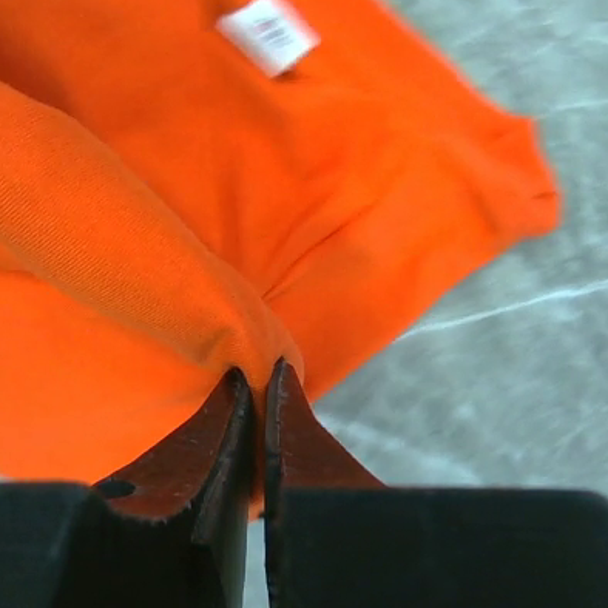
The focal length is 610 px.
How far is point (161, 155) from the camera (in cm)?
21.5
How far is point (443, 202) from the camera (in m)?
0.222
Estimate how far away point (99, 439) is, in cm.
20.3
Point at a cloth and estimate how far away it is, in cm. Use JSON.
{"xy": [42, 243], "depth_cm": 13.2}
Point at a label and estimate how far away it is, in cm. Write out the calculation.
Location: (269, 30)
Edges: (245, 6), (298, 60)
Apparent size = sqrt((298 - 245)^2 + (60 - 6)^2) = 76 px
Actual size ≈ 2.6 cm
Depth = focal length * actual size / apparent size = 610 * 2.6 / 76 = 20.9 cm
